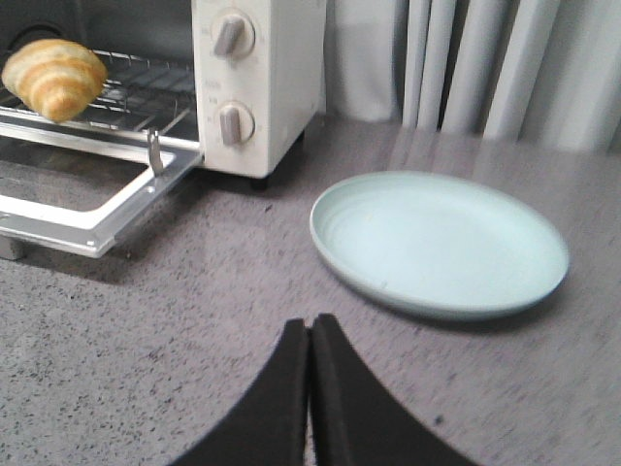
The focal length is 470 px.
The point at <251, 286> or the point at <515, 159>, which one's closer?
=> It looks like the point at <251, 286> is nearer.
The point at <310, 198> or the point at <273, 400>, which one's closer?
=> It looks like the point at <273, 400> is nearer.
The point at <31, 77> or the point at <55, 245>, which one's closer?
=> It looks like the point at <55, 245> is nearer.
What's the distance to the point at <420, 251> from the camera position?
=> About 15.6in from the camera.
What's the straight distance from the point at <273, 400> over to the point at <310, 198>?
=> Roughly 15.7in.
